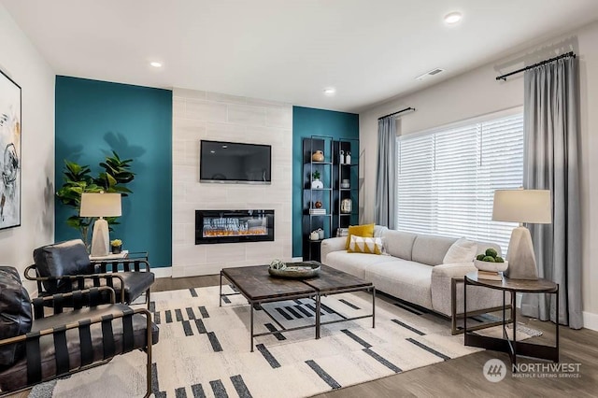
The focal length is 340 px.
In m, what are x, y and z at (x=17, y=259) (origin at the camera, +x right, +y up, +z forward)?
(-2.73, -0.58, 3.29)

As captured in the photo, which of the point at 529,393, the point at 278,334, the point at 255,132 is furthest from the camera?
the point at 255,132

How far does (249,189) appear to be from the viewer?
18.5 feet

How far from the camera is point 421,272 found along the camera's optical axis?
3668mm

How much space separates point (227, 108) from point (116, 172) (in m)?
1.93

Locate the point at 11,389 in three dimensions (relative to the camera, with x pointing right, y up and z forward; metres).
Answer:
(-1.32, -0.87, 1.56)

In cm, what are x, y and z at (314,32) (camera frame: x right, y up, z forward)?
(15, 164, 334)

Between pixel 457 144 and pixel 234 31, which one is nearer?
pixel 234 31

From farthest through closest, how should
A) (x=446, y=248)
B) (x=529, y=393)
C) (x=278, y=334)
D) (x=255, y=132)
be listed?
(x=255, y=132), (x=446, y=248), (x=278, y=334), (x=529, y=393)

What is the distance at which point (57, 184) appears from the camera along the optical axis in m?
4.55

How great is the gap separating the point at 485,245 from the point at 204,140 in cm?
408

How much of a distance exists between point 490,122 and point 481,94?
1.22 feet

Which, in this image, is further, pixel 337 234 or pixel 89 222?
pixel 337 234

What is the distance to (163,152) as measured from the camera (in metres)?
5.14

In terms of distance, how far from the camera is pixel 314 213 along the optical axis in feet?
20.0

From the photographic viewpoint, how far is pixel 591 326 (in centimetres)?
309

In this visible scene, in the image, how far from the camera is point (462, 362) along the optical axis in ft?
8.14

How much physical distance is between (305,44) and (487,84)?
7.44ft

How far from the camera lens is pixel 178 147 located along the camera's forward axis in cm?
516

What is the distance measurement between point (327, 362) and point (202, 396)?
89 cm

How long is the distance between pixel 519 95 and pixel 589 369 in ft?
8.91

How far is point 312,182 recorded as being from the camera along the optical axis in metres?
6.11

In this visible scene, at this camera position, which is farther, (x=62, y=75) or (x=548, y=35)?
(x=62, y=75)
